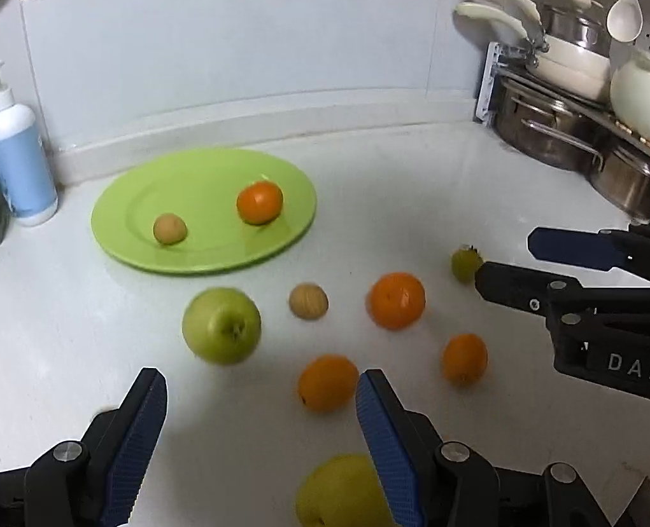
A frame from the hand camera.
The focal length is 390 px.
Of pixel [398, 1] and pixel [135, 221], the shallower in depth is pixel [135, 221].
From the look of it, pixel [221, 348] is twenty-two centimetres from the camera.
The camera sees pixel [185, 466] at a depth of nineteen centimetres.
The z-distance from the camera to pixel [259, 157] is forty-four centimetres.
Measured in 3D, the distance from pixel [398, 1] to pixel [185, 466] is sixty-three centimetres.
